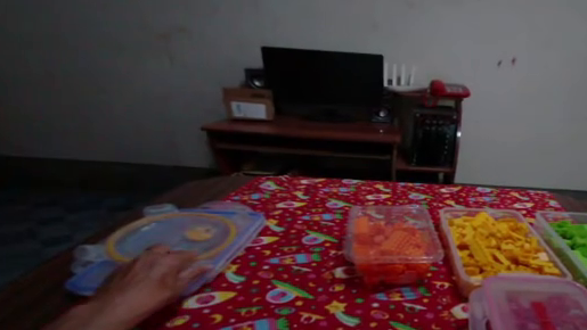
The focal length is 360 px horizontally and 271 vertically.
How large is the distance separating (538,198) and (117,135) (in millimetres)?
1824

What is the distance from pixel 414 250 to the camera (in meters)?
0.442

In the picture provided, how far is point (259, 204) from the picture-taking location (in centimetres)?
72.6

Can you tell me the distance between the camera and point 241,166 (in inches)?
73.67

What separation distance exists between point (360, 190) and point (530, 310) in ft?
1.709

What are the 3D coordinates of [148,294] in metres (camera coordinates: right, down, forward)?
(-0.134, 0.166, 0.389)

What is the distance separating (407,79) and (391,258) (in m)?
1.495

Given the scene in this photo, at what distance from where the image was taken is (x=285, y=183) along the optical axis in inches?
33.06

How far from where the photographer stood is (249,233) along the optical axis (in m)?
0.577

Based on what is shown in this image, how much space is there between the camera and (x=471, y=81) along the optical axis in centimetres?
162.6

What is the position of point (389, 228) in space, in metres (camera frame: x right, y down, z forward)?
(0.130, 0.118, 0.495)

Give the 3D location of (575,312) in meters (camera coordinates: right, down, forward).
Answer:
(0.264, 0.188, 0.260)

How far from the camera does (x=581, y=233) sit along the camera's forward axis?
458mm

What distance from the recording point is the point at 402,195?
0.741 metres

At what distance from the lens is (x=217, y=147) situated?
1679mm
